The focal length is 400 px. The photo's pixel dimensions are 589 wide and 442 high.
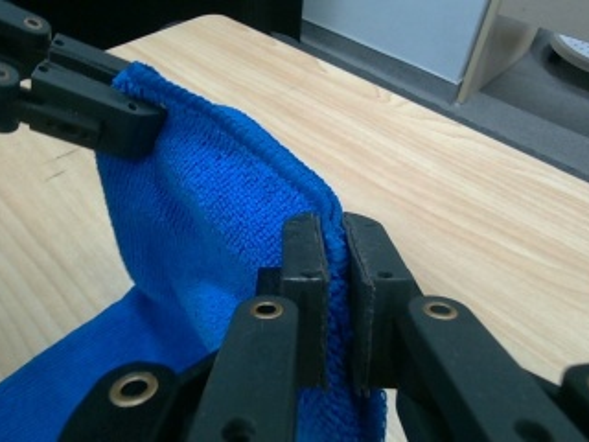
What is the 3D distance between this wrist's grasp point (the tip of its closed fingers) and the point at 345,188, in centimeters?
21.3

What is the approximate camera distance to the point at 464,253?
0.280 metres

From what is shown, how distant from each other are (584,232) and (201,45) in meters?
0.434

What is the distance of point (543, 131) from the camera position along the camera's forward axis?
1349 mm

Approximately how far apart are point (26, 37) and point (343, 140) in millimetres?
262

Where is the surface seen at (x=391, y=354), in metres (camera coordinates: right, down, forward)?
(0.019, 0.026, 0.077)

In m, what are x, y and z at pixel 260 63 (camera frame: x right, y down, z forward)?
(-0.038, -0.178, 0.452)

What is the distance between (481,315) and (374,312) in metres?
0.205

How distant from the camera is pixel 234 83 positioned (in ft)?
1.382

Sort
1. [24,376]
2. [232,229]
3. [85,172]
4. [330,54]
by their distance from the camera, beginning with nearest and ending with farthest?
[232,229] < [24,376] < [85,172] < [330,54]

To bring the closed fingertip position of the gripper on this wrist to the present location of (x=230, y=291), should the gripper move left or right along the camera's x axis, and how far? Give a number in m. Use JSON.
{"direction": "left", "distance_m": 0.027}

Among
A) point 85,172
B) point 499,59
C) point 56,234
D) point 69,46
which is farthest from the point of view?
point 499,59

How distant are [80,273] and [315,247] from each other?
9.18 inches

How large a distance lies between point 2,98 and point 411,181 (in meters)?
0.278

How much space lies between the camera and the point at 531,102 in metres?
1.470

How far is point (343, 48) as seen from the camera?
1.665m

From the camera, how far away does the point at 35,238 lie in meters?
0.282

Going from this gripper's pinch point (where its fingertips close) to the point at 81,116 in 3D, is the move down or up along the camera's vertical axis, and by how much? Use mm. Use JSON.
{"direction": "up", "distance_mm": 40}

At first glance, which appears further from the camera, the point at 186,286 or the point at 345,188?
the point at 345,188

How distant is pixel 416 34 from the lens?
1420 millimetres

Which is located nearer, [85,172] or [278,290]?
[278,290]

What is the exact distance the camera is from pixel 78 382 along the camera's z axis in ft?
0.674

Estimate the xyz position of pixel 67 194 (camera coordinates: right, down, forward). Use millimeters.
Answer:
(-177, -21, 311)

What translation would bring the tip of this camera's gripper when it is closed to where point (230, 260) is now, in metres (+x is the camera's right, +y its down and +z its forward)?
(-0.026, 0.004, -0.003)

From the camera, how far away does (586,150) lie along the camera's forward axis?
1.288 m

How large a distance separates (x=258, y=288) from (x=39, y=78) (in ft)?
0.316

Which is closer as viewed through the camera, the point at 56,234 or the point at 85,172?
the point at 56,234
